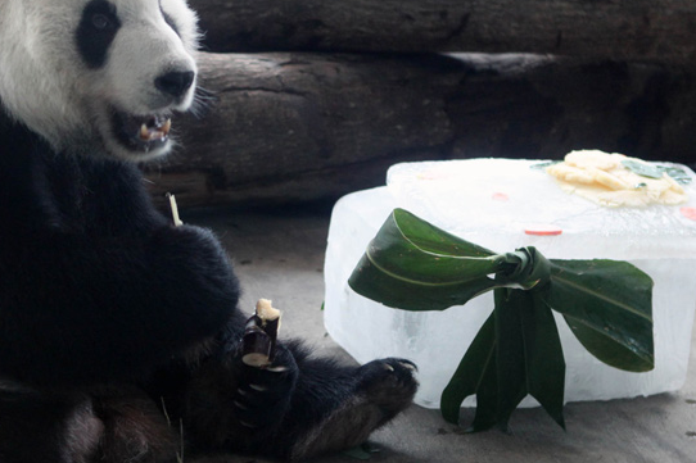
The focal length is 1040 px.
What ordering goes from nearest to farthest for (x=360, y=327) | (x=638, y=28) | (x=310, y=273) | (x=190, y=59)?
(x=190, y=59)
(x=360, y=327)
(x=310, y=273)
(x=638, y=28)

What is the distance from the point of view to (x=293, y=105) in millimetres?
4408

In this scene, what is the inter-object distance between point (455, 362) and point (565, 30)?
7.63 feet

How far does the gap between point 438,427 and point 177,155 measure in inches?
69.5

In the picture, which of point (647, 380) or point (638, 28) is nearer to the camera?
point (647, 380)

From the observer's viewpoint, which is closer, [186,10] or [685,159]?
[186,10]

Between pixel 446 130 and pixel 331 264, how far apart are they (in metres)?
1.60

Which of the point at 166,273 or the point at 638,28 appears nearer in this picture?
the point at 166,273

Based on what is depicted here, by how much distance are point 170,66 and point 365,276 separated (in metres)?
0.87

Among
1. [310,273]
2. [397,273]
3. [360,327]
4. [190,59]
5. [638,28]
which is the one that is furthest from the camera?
[638,28]

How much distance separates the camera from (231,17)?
4519mm

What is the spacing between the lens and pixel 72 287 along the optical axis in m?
2.07

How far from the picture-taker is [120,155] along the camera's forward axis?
2290 millimetres

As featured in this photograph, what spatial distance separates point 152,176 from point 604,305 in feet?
6.70

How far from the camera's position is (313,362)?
2757 millimetres

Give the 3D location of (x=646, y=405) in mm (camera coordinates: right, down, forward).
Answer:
(870, 512, 3140)

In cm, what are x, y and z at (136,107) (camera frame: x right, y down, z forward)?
(-44, -26, 217)

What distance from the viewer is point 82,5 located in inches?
84.0

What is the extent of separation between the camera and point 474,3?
4661mm

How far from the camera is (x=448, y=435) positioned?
9.49ft

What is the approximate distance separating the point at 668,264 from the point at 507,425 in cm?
66

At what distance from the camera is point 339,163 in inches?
181

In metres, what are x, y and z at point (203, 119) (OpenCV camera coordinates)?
(-0.58, -0.45, 4.19)
